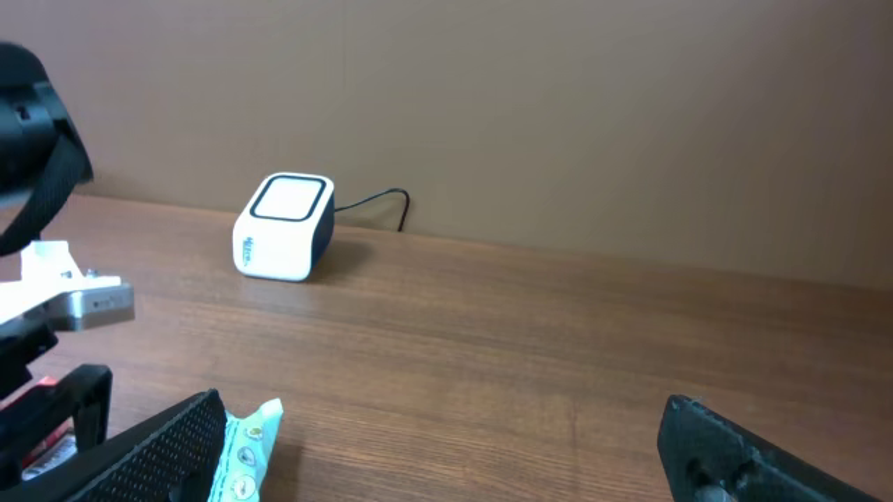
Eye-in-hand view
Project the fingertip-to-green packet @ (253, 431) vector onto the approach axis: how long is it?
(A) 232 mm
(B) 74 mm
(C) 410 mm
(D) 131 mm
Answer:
(D)
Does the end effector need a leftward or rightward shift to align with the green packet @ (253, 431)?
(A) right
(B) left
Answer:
(B)
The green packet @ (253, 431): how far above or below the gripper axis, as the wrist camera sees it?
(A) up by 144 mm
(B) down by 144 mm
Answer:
(B)
